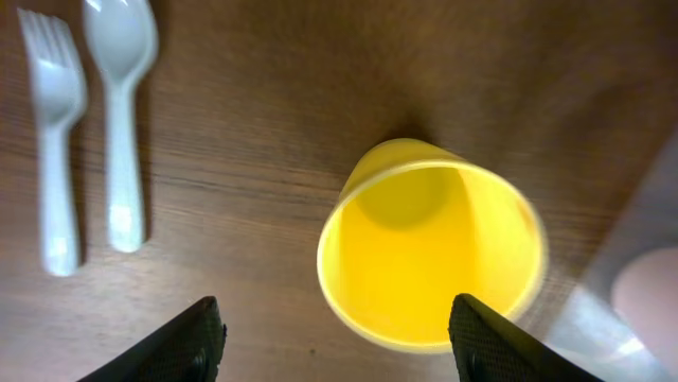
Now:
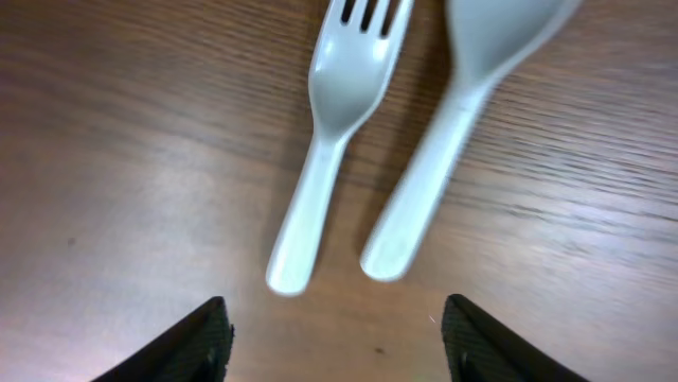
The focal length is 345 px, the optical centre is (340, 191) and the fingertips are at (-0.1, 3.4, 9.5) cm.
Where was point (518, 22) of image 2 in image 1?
[128, 49]
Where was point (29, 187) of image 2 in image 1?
out of view
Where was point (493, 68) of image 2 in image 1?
[124, 76]
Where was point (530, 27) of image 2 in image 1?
[138, 49]
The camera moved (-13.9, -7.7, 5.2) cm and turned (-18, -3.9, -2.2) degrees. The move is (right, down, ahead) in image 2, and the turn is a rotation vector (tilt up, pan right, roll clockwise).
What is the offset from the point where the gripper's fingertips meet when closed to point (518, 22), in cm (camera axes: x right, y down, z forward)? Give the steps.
In image 1: (128, 49)
Lens distortion: small
With the camera's turn undone = (128, 49) rotated by (18, 3.9, 2.2) degrees = (128, -102)
Shift in x = 128 - 518 = -390 px
Pixels from centre = 128 - 340 = -212 px
Depth = (focal length · move right - pixels from centre · move ahead) / shift = (345 · (-13.9) - (-212) · 5.2) / (-390) = (-4795.5 - (-1102.4)) / (-390) = -3693.1 / (-390) = 9.5 cm
Right of the camera = (x - centre x) · depth / focal length = (518 - 340) · 9.5 / 345 = 4.9 cm
Down from the camera = (y - centre y) · depth / focal length = (22 - 191) · 9.5 / 345 = -4.7 cm
Offset = (right, down, depth) - fingertips = (4.9, -4.7, 9.5) - (-0.1, 3.4, 9.5) = (5.0, -8.1, 0.0) cm
Between the fingers? no
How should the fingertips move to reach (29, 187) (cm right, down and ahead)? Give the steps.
In image 1: out of view, so can't triangulate
Depth by eye ≈ 16.8 cm
Right of the camera ≈ -15.4 cm
Down from the camera ≈ -0.2 cm
Offset = (right, down, depth) - fingertips = (-15.4, -0.2, 16.8) - (-0.1, 3.4, 9.5) = (-15.3, -3.6, 7.3) cm
Between the fingers? no
